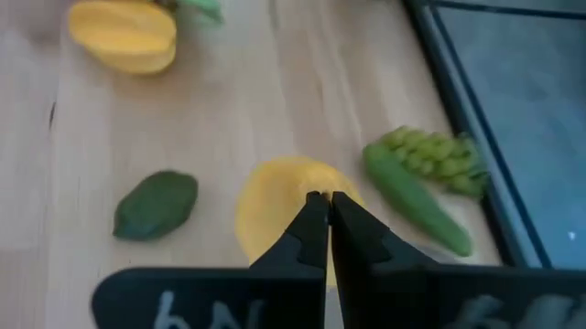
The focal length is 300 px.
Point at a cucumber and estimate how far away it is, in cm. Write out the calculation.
Location: (399, 186)
Opposite edges: (364, 149), (465, 256)
Size in the image = sqrt((465 - 364)^2 + (256 - 149)^2) = 147 px
True size: about 16.8 cm
Distance = focal length * true size / size in the image = 300 * 16.8 / 147 = 34.3 cm
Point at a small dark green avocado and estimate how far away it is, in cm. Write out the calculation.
Location: (153, 210)
Opposite edges: (136, 187), (174, 228)
Size in the image = sqrt((174 - 136)^2 + (228 - 187)^2) = 56 px
True size: about 4.5 cm
Distance = focal length * true size / size in the image = 300 * 4.5 / 56 = 24.1 cm
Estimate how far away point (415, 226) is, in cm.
34.5
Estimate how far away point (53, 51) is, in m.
0.30
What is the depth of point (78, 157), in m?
0.27
